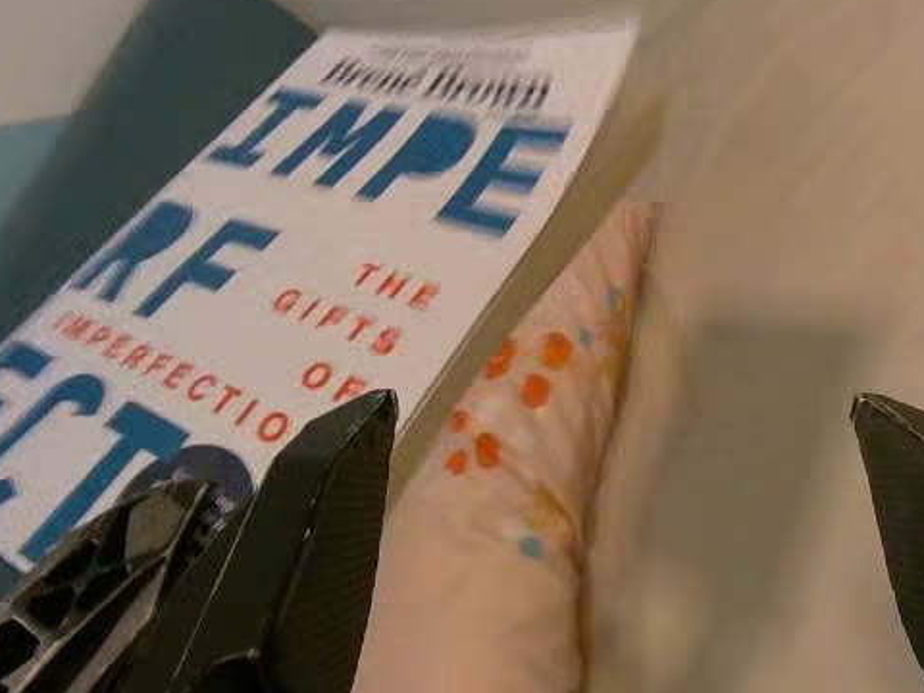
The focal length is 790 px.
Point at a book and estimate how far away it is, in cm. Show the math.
Location: (322, 258)
Edges: (15, 567), (580, 27)
Size in the image = sqrt((580 - 15)^2 + (567 - 27)^2) = 782 px
True size ≈ 20.0 cm
Depth = focal length * true size / size in the image = 790 * 20.0 / 782 = 20.2 cm
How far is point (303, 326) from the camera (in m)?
0.192
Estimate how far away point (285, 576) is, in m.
0.072
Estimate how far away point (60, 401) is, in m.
0.200
